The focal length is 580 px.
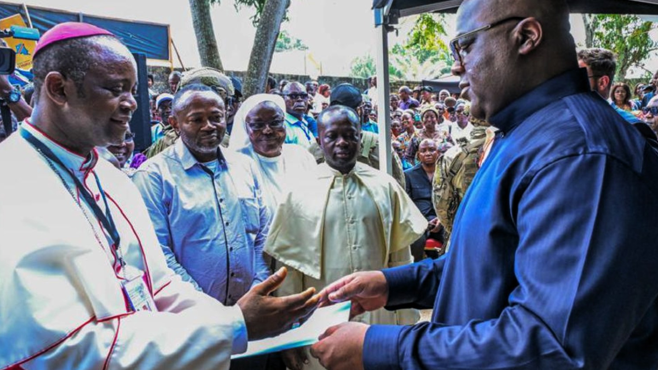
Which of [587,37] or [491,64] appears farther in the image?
[587,37]

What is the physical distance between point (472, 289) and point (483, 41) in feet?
2.12

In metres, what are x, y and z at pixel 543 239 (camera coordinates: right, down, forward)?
(0.46, 0.12, 1.24)

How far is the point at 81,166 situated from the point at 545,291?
1.56m

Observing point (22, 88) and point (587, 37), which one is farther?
point (587, 37)

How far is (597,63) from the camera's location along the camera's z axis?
3944 mm

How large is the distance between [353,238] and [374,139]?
2.40 meters

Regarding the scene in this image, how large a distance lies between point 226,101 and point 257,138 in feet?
4.50

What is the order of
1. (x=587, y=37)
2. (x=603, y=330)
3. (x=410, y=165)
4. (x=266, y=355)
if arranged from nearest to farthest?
(x=603, y=330) → (x=266, y=355) → (x=410, y=165) → (x=587, y=37)

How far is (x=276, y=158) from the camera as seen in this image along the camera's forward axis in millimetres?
4551

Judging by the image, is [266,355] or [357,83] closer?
[266,355]

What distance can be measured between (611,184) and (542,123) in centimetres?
24

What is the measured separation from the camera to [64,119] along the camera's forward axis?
1.92m

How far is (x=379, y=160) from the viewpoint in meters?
5.44

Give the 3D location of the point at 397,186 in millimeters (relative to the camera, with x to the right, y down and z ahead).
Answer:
(445, 11, 3758)

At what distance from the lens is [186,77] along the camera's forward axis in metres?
5.42

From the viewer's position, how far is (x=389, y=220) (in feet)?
11.9

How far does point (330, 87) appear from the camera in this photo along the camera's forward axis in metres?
18.5

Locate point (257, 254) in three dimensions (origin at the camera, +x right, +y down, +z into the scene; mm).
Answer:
(-449, 437, 3658)

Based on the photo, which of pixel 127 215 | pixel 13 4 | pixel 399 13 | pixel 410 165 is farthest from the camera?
pixel 13 4

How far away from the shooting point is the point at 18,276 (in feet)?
5.09

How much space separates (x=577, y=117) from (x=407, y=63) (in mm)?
65428

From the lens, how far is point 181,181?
135 inches
